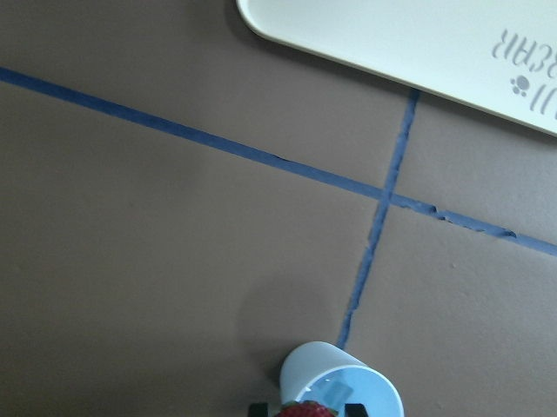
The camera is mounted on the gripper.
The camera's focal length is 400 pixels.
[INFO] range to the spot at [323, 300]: 34.0 cm
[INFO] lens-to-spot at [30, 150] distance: 29.9 cm
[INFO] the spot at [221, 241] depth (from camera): 32.5 cm
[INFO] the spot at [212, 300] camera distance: 32.4 cm
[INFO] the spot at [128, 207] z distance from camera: 31.2 cm
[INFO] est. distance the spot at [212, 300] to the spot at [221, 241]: 4.7 cm
